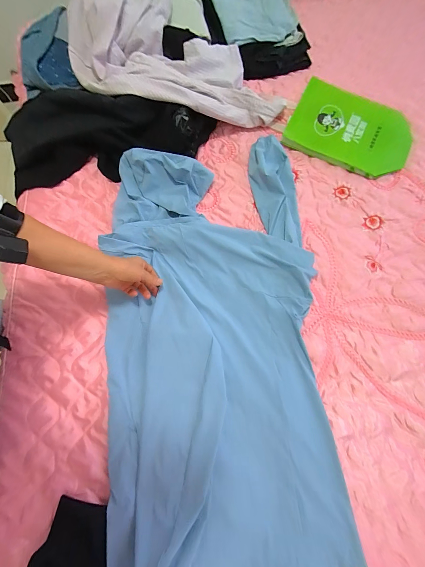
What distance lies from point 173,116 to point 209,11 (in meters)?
0.55

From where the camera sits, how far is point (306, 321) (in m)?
0.52

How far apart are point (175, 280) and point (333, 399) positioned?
397 millimetres

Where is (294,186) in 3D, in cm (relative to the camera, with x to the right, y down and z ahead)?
(21.2, -25.1, 63.1)

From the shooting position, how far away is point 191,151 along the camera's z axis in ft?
2.13

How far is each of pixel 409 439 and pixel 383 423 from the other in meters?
0.05

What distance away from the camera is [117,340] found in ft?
1.64

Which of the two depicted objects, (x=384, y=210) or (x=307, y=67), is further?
(x=307, y=67)

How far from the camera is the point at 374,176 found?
25.44 inches

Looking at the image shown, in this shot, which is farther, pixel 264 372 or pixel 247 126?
pixel 247 126

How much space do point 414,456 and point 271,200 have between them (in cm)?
58.5

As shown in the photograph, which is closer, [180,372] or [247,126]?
[180,372]

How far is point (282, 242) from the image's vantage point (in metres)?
0.55

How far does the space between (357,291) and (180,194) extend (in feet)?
1.55

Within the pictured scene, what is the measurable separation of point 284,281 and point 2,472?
25.33 inches

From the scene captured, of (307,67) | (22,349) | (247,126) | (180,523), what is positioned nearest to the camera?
(180,523)

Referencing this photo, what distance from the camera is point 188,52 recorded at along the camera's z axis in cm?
66.6

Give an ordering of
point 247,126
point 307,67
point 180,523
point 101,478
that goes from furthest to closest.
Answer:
point 307,67, point 247,126, point 101,478, point 180,523

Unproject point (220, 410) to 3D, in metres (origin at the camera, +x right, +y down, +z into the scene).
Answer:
(0.015, 0.236, 0.452)

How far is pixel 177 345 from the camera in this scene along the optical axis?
49.0cm

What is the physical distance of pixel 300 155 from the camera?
0.67 meters

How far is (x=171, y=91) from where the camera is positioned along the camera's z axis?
23.70 inches

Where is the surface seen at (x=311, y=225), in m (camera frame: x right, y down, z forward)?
(0.242, -0.143, 0.599)
